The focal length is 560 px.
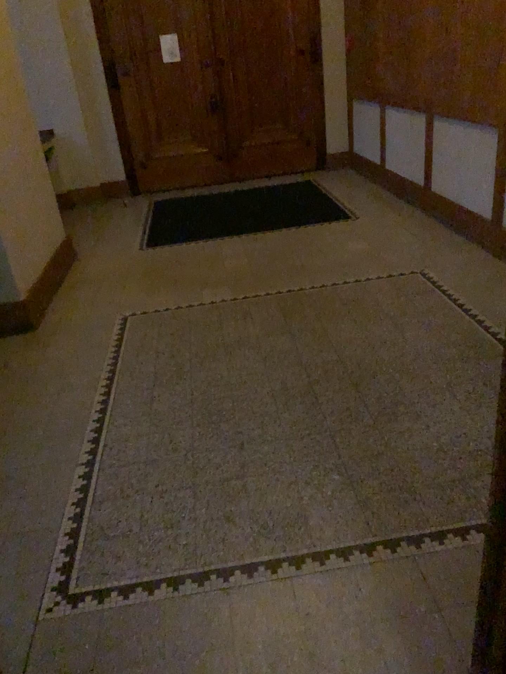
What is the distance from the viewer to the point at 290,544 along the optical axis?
6.23ft

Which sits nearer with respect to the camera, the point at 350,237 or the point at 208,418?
the point at 208,418

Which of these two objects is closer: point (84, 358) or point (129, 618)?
point (129, 618)

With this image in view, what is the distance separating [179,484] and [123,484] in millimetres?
231

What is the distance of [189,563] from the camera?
1.87 metres

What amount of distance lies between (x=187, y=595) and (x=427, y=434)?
1.17m

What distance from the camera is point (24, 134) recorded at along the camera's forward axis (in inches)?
159

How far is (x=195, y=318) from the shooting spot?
367 centimetres

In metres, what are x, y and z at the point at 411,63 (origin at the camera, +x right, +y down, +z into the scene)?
(1.40, -2.35, 4.97)

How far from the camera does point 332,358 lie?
301 centimetres

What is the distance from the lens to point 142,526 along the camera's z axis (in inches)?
80.7

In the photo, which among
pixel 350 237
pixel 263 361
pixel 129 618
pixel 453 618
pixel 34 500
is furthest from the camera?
pixel 350 237

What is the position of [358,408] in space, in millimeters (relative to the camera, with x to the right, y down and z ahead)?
(486, 358, 2570)

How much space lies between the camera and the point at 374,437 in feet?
7.77

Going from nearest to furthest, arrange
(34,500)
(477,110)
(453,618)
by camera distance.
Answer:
(453,618), (34,500), (477,110)

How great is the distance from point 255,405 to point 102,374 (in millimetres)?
965

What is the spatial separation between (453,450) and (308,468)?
0.58m

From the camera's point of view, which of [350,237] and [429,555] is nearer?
[429,555]

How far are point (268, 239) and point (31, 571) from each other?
3592mm

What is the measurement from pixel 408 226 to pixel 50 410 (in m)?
3.43

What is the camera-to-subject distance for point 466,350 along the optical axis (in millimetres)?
2945

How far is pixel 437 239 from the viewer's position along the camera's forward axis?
15.0 ft

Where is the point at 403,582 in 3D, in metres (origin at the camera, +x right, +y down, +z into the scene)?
(0.46, 0.77, 1.72)
